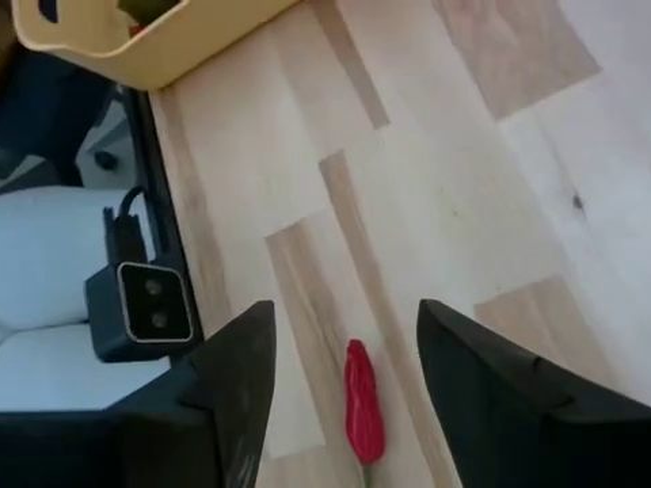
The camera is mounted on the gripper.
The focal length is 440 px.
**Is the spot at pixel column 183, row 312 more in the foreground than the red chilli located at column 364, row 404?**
No.

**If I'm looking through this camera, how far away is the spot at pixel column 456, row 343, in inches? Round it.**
3 in.

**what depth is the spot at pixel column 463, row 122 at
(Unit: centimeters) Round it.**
21 cm.

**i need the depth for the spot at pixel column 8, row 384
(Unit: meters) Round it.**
0.46 m.

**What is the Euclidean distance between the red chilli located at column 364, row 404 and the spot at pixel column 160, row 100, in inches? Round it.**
9 in.

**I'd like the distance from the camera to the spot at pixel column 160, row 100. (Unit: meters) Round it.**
0.30 m.

